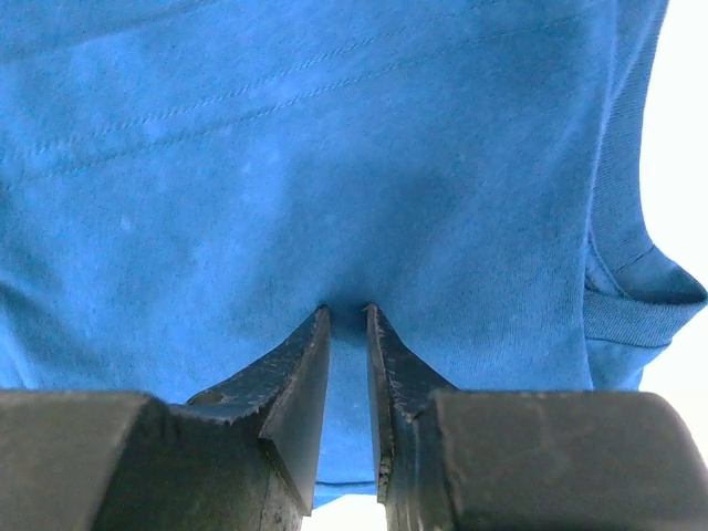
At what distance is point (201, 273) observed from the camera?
134 mm

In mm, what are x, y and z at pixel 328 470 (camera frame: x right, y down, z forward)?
(-15, 92, 191)

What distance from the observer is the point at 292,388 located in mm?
81

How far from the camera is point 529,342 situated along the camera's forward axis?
6.11 inches

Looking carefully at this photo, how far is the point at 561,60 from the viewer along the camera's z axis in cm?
11.1

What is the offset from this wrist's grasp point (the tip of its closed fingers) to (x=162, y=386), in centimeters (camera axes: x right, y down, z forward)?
(-6.7, 2.6, 0.6)

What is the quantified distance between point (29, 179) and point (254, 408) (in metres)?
0.097

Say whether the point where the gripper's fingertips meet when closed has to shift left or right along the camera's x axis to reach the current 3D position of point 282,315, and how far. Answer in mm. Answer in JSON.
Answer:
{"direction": "left", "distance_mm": 21}

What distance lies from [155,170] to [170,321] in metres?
0.051

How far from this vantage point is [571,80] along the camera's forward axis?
0.113m

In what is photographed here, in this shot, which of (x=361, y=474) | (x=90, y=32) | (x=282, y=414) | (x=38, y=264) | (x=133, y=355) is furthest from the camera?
(x=361, y=474)

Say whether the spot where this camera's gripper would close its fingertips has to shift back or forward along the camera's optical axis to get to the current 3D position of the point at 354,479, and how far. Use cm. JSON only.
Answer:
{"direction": "forward", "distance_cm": 4.8}

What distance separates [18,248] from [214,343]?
6.2cm

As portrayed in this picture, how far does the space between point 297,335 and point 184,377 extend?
0.215 feet

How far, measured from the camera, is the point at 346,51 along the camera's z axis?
0.107 meters

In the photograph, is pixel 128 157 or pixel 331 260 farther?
pixel 331 260

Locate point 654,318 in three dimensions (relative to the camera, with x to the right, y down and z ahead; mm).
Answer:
(103, 19, 152)

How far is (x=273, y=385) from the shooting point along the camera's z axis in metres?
0.081

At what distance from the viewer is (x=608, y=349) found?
0.159 metres

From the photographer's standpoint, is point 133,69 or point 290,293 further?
point 290,293

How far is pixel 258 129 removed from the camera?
0.114 metres

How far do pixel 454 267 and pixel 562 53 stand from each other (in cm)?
6.7

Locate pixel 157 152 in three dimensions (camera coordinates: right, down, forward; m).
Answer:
(-0.054, -0.029, 0.114)

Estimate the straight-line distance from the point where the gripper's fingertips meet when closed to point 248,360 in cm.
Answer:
3.8

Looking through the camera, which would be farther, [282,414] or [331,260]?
[331,260]

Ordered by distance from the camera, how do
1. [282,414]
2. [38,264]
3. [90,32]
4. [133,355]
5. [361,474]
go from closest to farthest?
1. [282,414]
2. [90,32]
3. [38,264]
4. [133,355]
5. [361,474]

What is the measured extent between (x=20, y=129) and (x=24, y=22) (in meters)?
0.025
